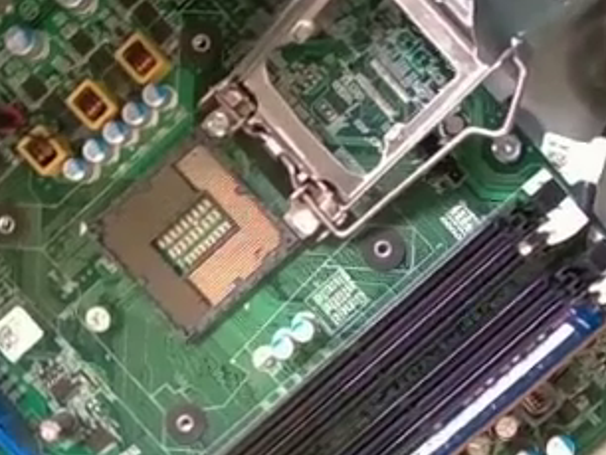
1. How wide is the square socket where the fingers would close on it in m?
about 0.039 m
2. Work out how far the square socket is from the camera's viewpoint. [m]
about 0.216 m
3. depth of the ram
[m]
about 0.195 m
